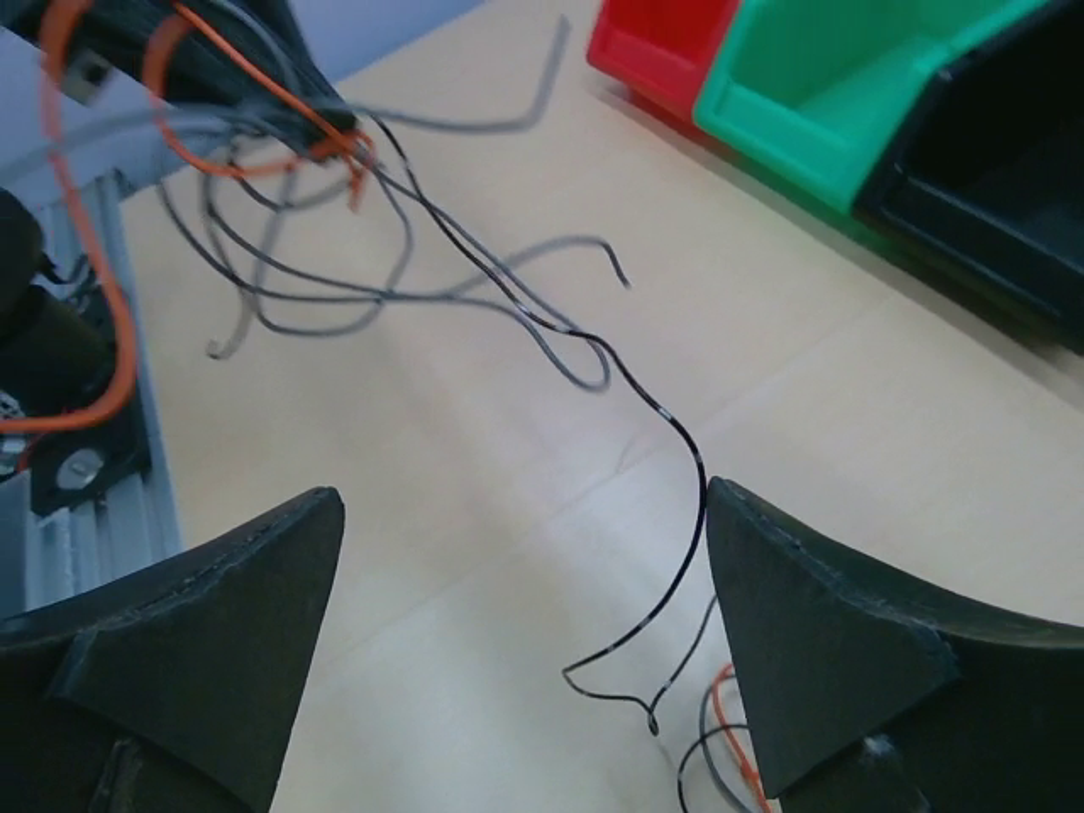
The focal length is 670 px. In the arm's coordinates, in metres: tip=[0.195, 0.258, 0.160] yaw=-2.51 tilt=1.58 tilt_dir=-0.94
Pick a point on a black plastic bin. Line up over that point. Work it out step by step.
Black plastic bin: at (976, 182)
Spot straight below the gripper: (618, 690)
Offset right in the picture ≈ 0.203 m
Offset up in the picture ≈ 0.221 m
Picture right, in the arm's axes = (cos(yaw), sin(yaw)) = (cos(-2.51), sin(-2.51)) = (-0.807, -0.590)
Picture up, in the arm's axes = (-sin(yaw), cos(yaw)) = (0.590, -0.807)
Move = offset right · picture right + offset up · picture up = 0.203 · (-0.807, -0.590) + 0.221 · (0.590, -0.807) = (-0.033, -0.298) m
Target = tip + move = (0.195, 0.258) + (-0.033, -0.298) = (0.162, -0.040) m
Distance to move = √((-0.033)² + (-0.298)²) = 0.300 m
Lined up already (within 0.02 m)? 0.300 ≥ 0.02, so no
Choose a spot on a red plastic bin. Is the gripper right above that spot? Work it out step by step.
Red plastic bin: at (656, 46)
Spot straight below the gripper: (618, 690)
Offset right in the picture ≈ 0.062 m
Offset up in the picture ≈ 0.357 m
Picture right, in the arm's axes = (cos(yaw), sin(yaw)) = (cos(-2.51), sin(-2.51)) = (-0.807, -0.590)
Picture up, in the arm's axes = (-sin(yaw), cos(yaw)) = (0.590, -0.807)
Move = offset right · picture right + offset up · picture up = 0.062 · (-0.807, -0.590) + 0.357 · (0.590, -0.807) = (0.161, -0.325) m
Target = tip + move = (0.195, 0.258) + (0.161, -0.325) = (0.356, -0.067) m
Distance to move = √(0.161² + (-0.325)²) = 0.363 m
Lined up (within 0.02 m)? 0.363 ≥ 0.02, so no
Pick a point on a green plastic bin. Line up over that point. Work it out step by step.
Green plastic bin: at (815, 80)
Spot straight below the gripper: (618, 690)
Offset right in the picture ≈ 0.151 m
Offset up in the picture ≈ 0.327 m
Picture right, in the arm's axes = (cos(yaw), sin(yaw)) = (cos(-2.51), sin(-2.51)) = (-0.807, -0.590)
Picture up, in the arm's axes = (-sin(yaw), cos(yaw)) = (0.590, -0.807)
Move = offset right · picture right + offset up · picture up = 0.151 · (-0.807, -0.590) + 0.327 · (0.590, -0.807) = (0.071, -0.353) m
Target = tip + move = (0.195, 0.258) + (0.071, -0.353) = (0.266, -0.095) m
Distance to move = √(0.071² + (-0.353)²) = 0.360 m
Lined up already (within 0.02 m)? 0.360 ≥ 0.02, so no
